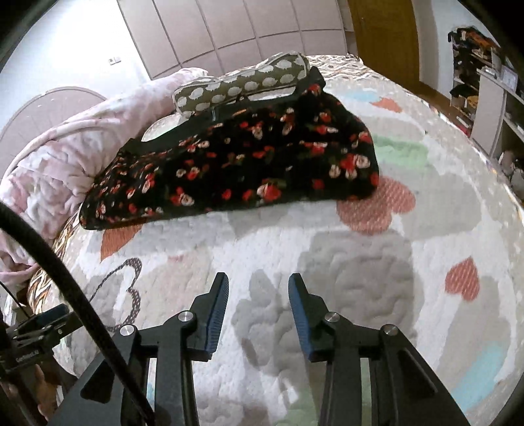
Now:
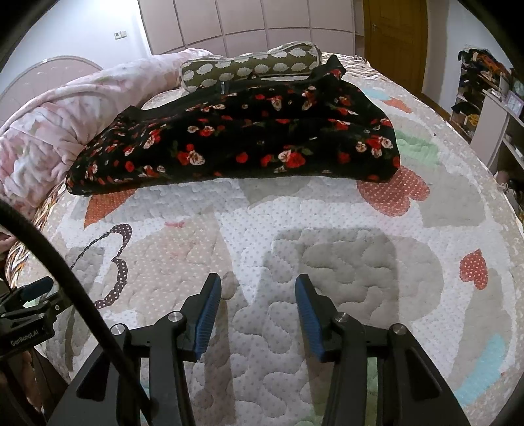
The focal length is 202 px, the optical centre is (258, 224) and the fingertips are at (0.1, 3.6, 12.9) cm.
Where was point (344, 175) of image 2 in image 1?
[324, 198]
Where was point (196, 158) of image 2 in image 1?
[186, 199]
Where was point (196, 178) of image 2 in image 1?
[192, 213]
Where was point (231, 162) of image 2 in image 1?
[218, 198]
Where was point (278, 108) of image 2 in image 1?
[259, 137]
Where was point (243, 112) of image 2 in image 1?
[226, 147]
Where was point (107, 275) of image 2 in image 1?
[123, 303]
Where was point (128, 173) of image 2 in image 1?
[132, 214]
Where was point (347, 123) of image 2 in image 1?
[324, 146]
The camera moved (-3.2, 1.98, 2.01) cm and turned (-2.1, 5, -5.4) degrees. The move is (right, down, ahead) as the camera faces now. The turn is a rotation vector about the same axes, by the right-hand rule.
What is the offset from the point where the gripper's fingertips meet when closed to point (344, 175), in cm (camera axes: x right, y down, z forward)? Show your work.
Match in image 1: (324, 198)
Lens distortion: too large to triangulate
Depth by eye: about 17.3 cm
Right of the camera: about 8.1 cm
Down from the camera: about -4.7 cm
From the fingertips = (right, down, depth) - fingertips = (8.1, -4.7, 17.3) - (0.1, 3.6, 12.9) = (8.0, -8.3, 4.4) cm
If I closed now, would that point be between the fingertips? no
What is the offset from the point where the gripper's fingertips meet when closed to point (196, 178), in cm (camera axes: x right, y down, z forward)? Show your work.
Match in image 1: (192, 213)
Lens distortion: small
Corrected for the turn = (192, 213) rotated by (2.1, -5, 5.4) degrees = (173, 198)
Disparity in x = 173 - 196 = -23 px
Pixels from centre = 173 - 258 = -85 px
Depth = (focal length * move right - pixels from centre * move ahead) / disparity = (202 * (-3.2) - (-85) * 2.01) / (-23) = (-646.4 - (-170.85)) / (-23) = -475.55 / (-23) = 20.7 cm
Right of the camera: about -6.7 cm
Down from the camera: about -5.1 cm
From the fingertips = (right, down, depth) - fingertips = (-6.7, -5.1, 20.7) - (0.1, 3.6, 12.9) = (-6.8, -8.7, 7.8) cm
If I closed now, would that point be between the fingertips? no
